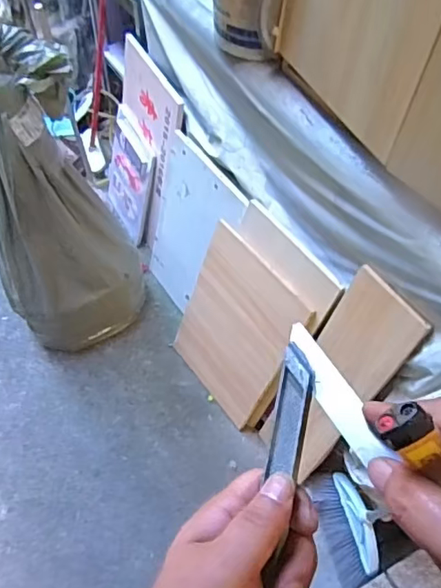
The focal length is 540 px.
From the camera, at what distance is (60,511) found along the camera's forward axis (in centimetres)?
161.0

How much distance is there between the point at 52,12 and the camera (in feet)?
8.150

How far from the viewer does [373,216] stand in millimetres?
1137

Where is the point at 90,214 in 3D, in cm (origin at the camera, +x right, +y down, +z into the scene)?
(-38.4, -22.8, 157.1)

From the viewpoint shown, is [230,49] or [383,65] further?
[230,49]

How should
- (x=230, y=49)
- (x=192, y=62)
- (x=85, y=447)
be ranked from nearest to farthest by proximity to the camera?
(x=230, y=49), (x=192, y=62), (x=85, y=447)

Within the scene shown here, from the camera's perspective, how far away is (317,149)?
4.026 feet

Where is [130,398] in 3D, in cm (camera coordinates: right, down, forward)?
(-31.1, 36.0, 180.3)

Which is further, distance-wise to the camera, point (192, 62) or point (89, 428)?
point (89, 428)

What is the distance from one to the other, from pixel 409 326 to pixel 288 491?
0.910 metres

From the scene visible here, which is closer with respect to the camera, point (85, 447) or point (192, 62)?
point (192, 62)

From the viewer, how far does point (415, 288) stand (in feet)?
3.567

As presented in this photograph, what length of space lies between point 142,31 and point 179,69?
23.7cm

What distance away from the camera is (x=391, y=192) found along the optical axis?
1065 mm

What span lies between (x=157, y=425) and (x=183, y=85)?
1049 millimetres

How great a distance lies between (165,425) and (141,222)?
31.63 inches

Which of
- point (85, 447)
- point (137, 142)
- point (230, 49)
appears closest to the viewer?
point (230, 49)

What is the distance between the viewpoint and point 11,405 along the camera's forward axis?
1.822 metres

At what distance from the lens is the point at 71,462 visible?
5.616 feet

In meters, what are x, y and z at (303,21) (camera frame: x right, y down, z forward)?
(0.163, -0.545, 1.133)

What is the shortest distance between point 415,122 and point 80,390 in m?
1.362

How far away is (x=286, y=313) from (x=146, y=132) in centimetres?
85.3

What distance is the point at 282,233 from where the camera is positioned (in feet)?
4.592
